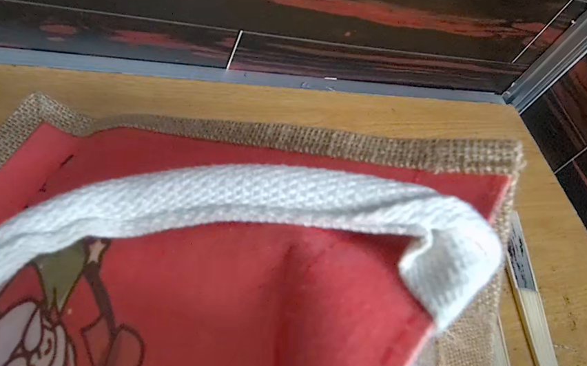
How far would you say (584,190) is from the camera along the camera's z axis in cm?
69.5

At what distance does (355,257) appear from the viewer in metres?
0.102

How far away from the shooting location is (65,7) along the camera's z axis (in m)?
0.425

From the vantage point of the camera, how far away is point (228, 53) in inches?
20.71

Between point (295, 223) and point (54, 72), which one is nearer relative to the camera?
point (295, 223)

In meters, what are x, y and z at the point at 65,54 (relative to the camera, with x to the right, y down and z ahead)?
(-0.226, -0.118, 0.459)

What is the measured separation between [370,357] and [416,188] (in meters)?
0.037

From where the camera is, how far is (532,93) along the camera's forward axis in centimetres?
74.6

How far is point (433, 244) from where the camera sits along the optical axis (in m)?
0.098

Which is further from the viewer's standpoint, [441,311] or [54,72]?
[54,72]

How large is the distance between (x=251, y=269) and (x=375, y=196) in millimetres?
35

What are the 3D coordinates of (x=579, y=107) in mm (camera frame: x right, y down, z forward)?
(413, -99, 700)

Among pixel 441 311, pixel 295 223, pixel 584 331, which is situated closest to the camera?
pixel 441 311

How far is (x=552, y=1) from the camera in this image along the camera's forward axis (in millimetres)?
624

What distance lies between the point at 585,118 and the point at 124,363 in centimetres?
74.9

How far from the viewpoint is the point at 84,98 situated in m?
0.435

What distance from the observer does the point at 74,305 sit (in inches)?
5.03

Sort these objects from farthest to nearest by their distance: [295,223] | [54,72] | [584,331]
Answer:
[584,331]
[54,72]
[295,223]

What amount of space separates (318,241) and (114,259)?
0.203ft

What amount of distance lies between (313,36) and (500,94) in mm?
378

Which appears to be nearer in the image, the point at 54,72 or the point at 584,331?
the point at 54,72

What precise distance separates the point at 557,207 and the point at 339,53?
360 millimetres

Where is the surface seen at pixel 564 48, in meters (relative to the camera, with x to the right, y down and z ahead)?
(0.386, -0.177, 0.696)
